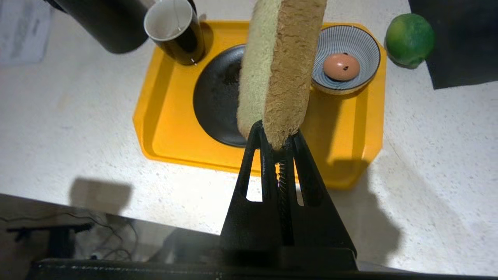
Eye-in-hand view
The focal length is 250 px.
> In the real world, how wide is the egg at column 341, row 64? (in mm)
Approx. 58 millimeters.
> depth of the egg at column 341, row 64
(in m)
Approx. 0.401 meters.
